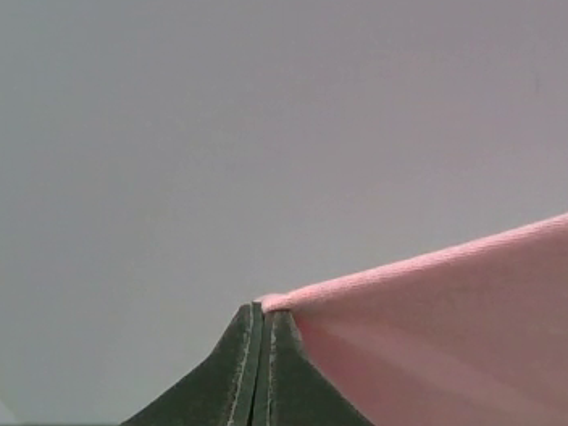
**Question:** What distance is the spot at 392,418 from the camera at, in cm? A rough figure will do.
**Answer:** Looks like 16cm.

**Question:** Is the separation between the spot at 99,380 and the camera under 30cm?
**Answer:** nope

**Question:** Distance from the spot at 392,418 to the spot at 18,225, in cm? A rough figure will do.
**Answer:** About 51cm, straight-line.

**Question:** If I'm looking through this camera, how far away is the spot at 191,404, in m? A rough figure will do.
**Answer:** Around 0.09m.

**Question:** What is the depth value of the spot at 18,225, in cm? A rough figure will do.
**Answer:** 59cm.

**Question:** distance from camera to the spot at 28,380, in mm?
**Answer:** Roughly 695mm from the viewpoint.

